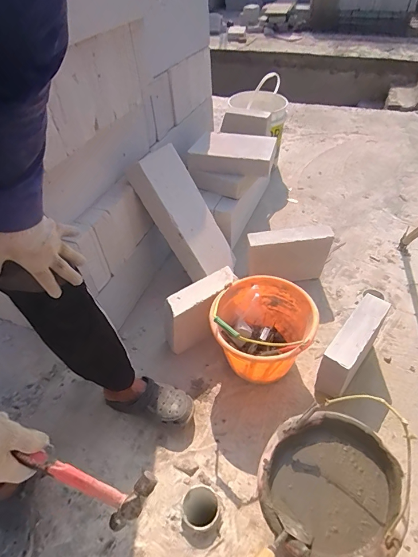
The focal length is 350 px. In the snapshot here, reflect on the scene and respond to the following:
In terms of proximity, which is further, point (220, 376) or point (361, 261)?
point (361, 261)

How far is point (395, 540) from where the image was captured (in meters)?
0.593

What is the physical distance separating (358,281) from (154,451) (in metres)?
0.906

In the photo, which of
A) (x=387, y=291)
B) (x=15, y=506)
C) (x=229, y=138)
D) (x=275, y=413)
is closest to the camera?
(x=15, y=506)

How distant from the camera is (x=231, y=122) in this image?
147.2 cm

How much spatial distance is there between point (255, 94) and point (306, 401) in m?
1.322

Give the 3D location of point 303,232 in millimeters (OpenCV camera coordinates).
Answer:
(325, -157, 1187)

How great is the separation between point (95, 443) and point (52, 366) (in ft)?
0.959

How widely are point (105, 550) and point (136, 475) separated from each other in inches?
6.13

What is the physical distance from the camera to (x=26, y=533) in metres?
0.772

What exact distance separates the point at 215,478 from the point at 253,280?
1.765 ft

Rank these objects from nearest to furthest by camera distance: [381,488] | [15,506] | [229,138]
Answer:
[381,488] < [15,506] < [229,138]

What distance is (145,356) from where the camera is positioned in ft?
3.701

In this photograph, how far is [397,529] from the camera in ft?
1.982

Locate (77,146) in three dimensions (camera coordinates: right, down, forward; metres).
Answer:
(-0.297, -0.300, 0.809)

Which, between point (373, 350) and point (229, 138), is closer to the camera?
point (373, 350)

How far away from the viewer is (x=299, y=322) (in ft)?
3.489

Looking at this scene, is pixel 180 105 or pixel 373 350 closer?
pixel 373 350

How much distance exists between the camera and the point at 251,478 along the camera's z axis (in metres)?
0.853

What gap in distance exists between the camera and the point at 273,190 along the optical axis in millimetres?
1736

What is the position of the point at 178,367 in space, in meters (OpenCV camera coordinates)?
(-0.094, 0.280, 1.094)

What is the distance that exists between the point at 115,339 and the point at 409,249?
1.173m

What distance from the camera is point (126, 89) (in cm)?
93.7
